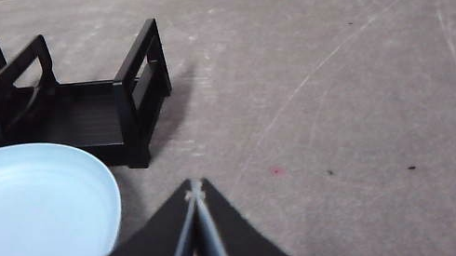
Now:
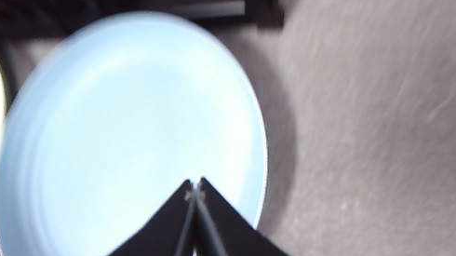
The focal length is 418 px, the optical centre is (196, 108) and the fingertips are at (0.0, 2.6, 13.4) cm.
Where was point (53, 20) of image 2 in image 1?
out of view
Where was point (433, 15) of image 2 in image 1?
[249, 159]
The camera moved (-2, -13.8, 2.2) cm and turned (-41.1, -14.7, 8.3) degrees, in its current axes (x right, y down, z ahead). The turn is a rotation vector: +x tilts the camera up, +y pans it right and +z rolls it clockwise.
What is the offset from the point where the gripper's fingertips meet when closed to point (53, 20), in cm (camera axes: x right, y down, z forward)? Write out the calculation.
Match in image 1: out of view, so can't triangulate
Depth by eye ≈ 31.7 cm
Right of the camera = (x - centre x) · depth / focal length = (53 - 196) · 31.7 / 418 = -10.8 cm
Down from the camera = (y - centre y) · depth / focal length = (20 - 108) · 31.7 / 418 = -6.7 cm
Offset = (right, down, depth) - fingertips = (-10.8, -6.7, 31.7) - (0.0, 2.6, 13.4) = (-10.8, -9.3, 18.3) cm
Would closing now pinch that exact spot? no
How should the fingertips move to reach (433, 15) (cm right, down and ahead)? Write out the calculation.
Match in image 1: (249, 159)
Lens distortion: small
Corrected for the turn = (249, 159) rotated by (41.1, 14.7, -8.3) degrees = (376, -209)
Shift in y = -209 - 15 = -224 px
Pixels from centre = -209 - 108 = -317 px
Depth = (focal length · move down - pixels from centre · move ahead) / shift = (418 · (-13.8) - (-317) · 2.2) / (-224) = (-5768.4 - (-697.4)) / (-224) = -5071 / (-224) = 22.6 cm
Right of the camera = (x - centre x) · depth / focal length = (433 - 196) · 22.6 / 418 = 12.8 cm
Down from the camera = (y - centre y) · depth / focal length = (15 - 108) · 22.6 / 418 = -5.0 cm
Offset = (right, down, depth) - fingertips = (12.8, -5.0, 22.6) - (0.0, 2.6, 13.4) = (12.8, -7.6, 9.2) cm
Would closing now pinch that exact spot? no
